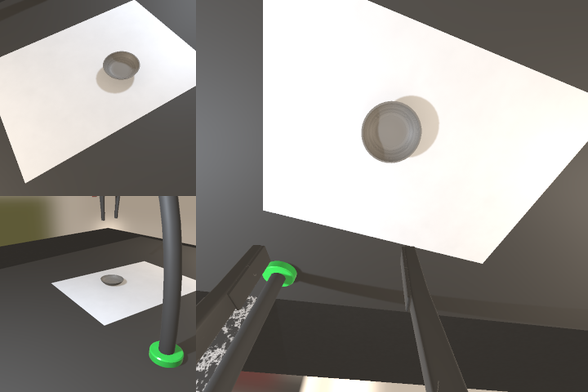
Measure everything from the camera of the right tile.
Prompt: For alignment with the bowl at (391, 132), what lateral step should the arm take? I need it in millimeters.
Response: Just about 47 mm to the right.

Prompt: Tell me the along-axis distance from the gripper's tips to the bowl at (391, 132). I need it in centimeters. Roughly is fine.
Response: Something like 29 cm.

